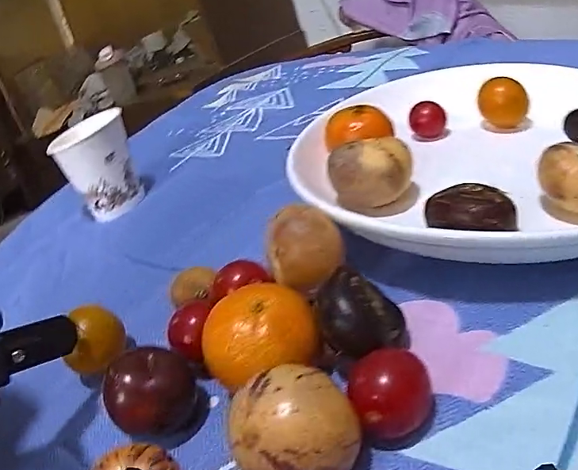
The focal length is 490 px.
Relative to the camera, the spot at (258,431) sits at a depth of 0.14 meters.
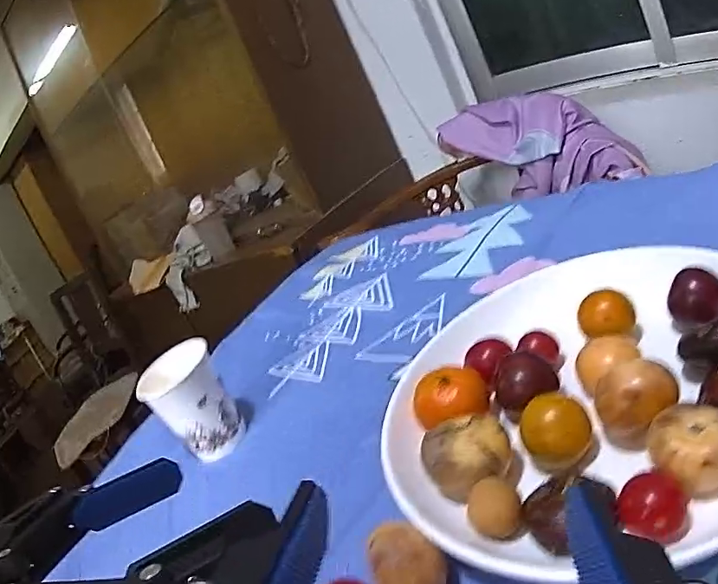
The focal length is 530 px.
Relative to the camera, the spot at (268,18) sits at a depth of 1.20 meters.
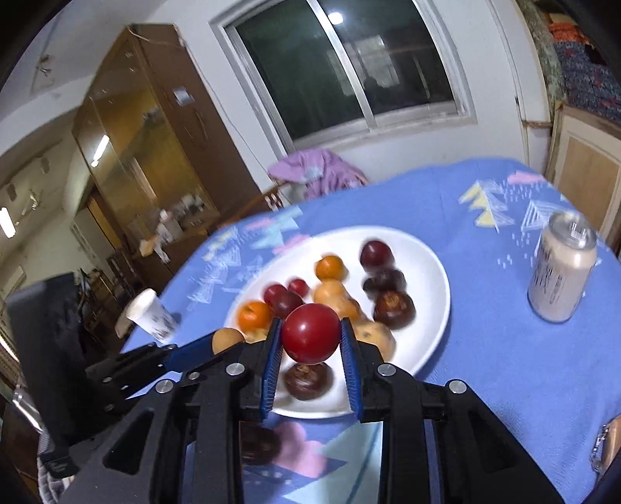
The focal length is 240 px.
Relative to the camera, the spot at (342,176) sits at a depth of 0.91 meters.
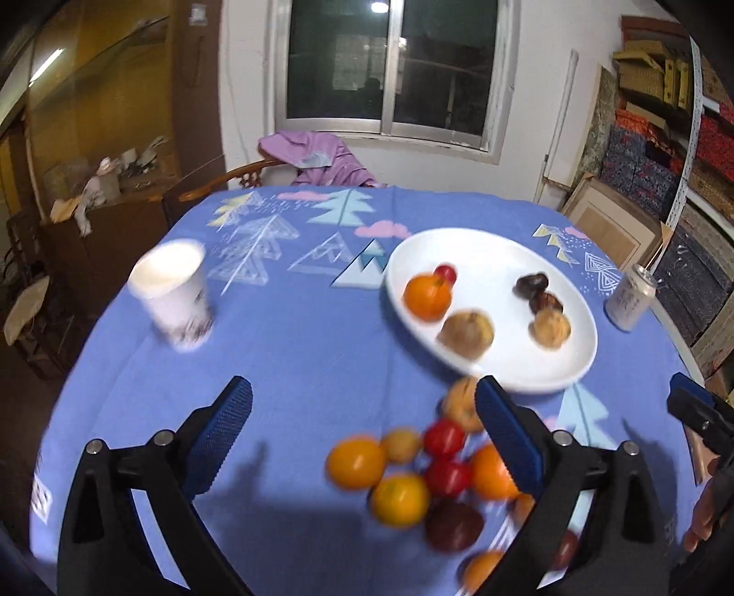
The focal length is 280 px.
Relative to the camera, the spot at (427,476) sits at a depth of 0.15 meters.
